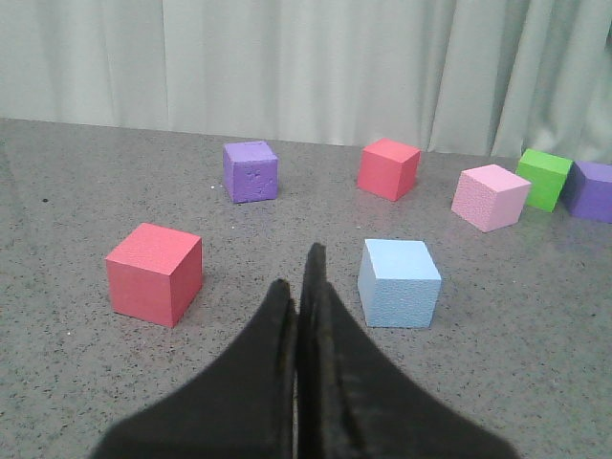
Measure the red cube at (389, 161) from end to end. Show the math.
Real span: about 8.1 cm
Opposite edges: (380, 196), (396, 141)
Span in pixels = sqrt((396 - 380)^2 + (196 - 141)^2) = 57 px
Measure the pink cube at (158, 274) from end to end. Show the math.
Real span: about 9.3 cm
Opposite edges: (106, 260), (200, 286)
Span in pixels = sqrt((200 - 106)^2 + (286 - 260)^2) = 98 px
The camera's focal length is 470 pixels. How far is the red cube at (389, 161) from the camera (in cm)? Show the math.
Distance from the camera = focal length * real span / span in pixels = 470 * 8.1 / 57 = 66.8 cm
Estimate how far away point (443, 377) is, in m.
0.398
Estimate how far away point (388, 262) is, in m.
0.433
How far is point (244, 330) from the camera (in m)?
0.089
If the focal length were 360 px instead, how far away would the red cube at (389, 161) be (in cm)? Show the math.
Distance from the camera = focal length * real span / span in pixels = 360 * 8.1 / 57 = 51.2 cm
